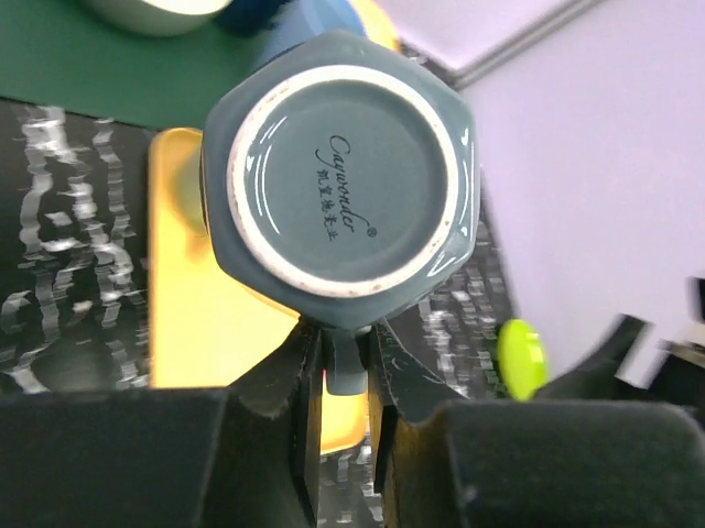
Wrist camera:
Operator: For the part of the yellow plastic tray @ (209, 321) to be kept by the crop, which half of the frame should be trimmed off, left or right?
Robot: Right.
Operator: Suppose the yellow plastic tray @ (209, 321) moved straight down the image without any sideways drift. Would it end up in the right half of the frame?
Robot: No.
